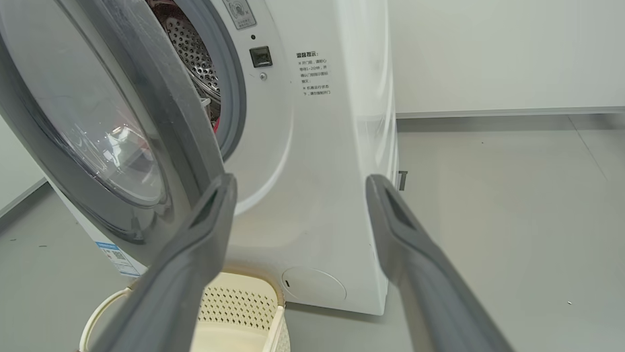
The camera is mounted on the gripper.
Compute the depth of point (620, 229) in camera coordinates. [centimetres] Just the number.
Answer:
61.3
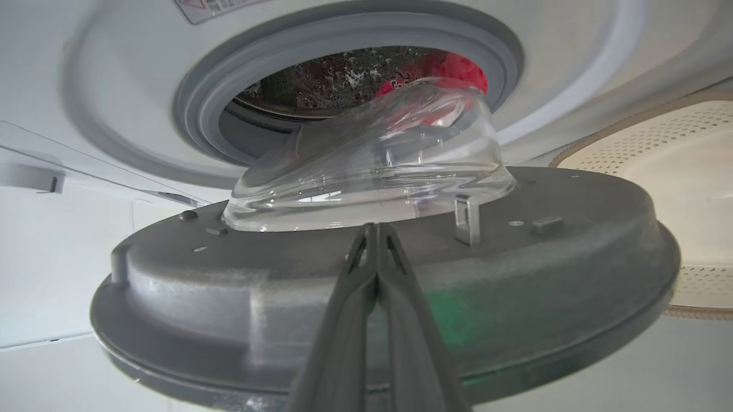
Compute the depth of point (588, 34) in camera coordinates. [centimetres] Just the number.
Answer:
16.4
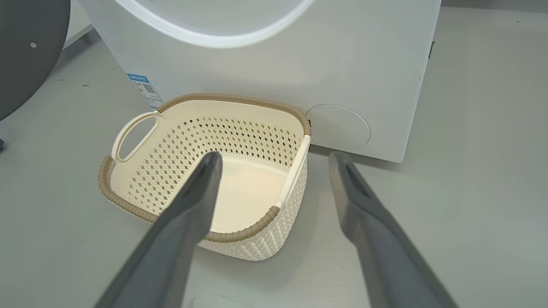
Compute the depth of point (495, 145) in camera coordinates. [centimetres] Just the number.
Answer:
46.3
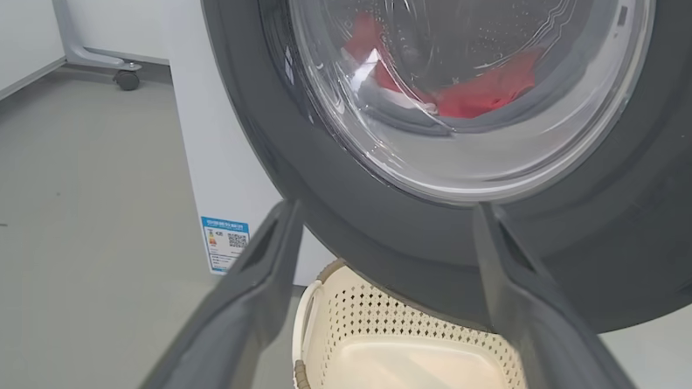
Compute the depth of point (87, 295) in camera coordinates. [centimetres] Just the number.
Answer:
60.8
